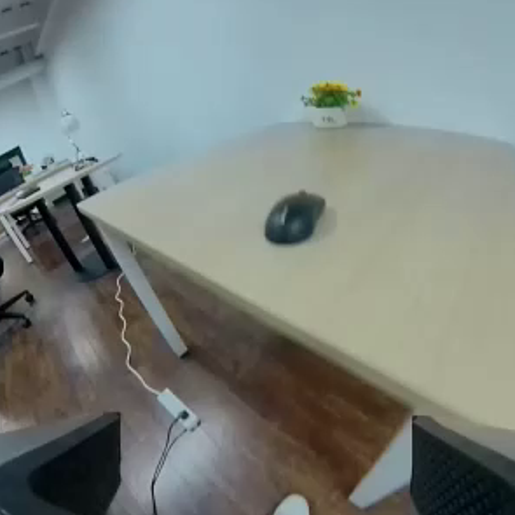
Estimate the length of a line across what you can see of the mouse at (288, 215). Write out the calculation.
Actual span ≈ 5.0 cm
Endpoints: (273, 208), (312, 227)
Span in pixels = √((312 - 273)² + (227 - 208)²) = 43 px
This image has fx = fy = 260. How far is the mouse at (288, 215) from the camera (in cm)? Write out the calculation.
Depth = focal length × actual span / span in pixels = 260 × 5.0 / 43 = 30.2 cm
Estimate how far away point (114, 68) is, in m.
1.693
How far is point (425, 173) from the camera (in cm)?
42.6
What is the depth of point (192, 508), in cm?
68.9
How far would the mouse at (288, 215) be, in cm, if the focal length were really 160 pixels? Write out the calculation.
Depth = focal length × actual span / span in pixels = 160 × 5.0 / 43 = 18.6 cm
